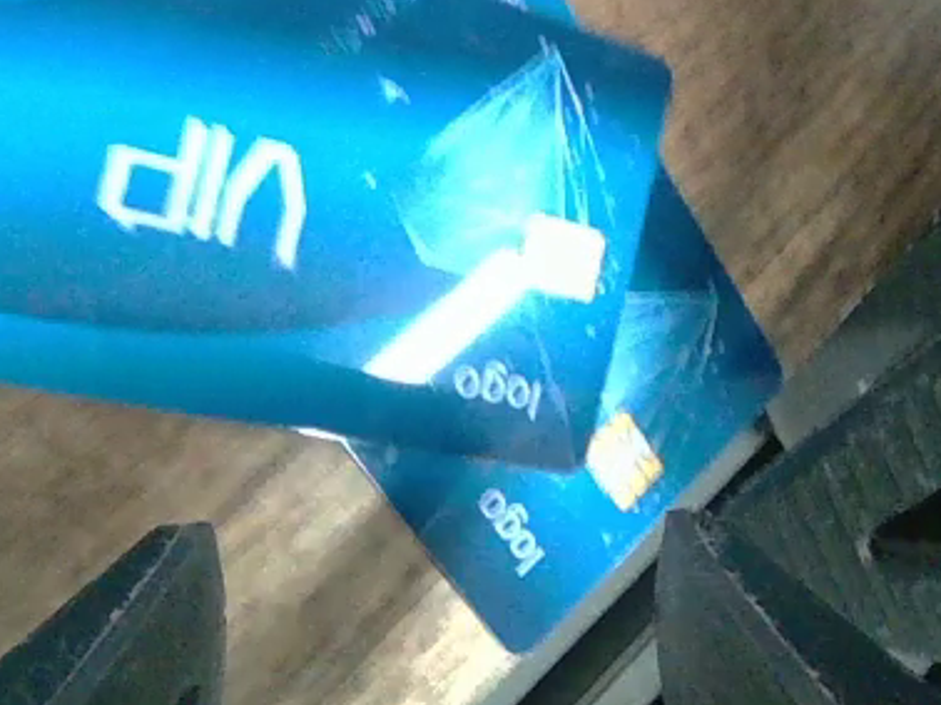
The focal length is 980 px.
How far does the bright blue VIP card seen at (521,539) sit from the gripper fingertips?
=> About 1.1 inches.
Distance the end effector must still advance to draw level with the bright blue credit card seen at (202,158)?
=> About 0.9 inches.
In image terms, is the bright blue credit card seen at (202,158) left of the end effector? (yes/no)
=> Yes.
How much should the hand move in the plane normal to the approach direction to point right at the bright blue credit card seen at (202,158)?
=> 1.0 inches to the left / 1.4 inches up.
